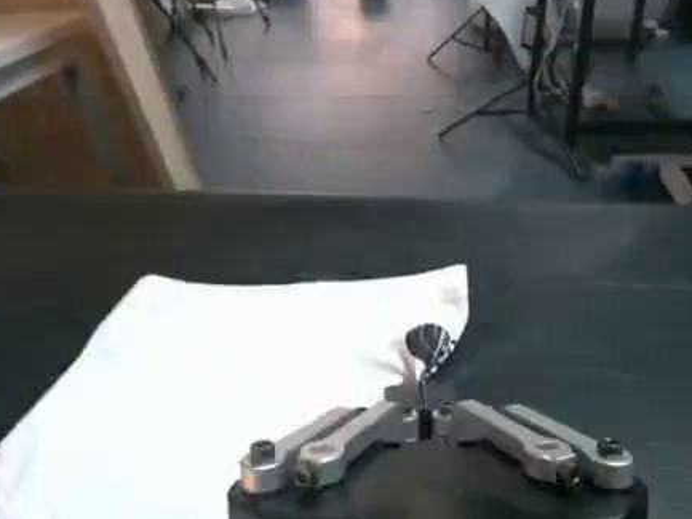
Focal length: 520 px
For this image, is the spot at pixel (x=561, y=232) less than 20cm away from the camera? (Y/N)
N

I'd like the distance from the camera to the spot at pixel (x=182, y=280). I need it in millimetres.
298mm

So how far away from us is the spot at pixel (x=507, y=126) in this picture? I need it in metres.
2.224m

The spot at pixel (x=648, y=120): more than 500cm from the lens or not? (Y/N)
N

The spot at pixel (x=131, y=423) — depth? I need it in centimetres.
22.4cm

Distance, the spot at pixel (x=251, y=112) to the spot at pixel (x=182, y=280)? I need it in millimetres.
2577mm

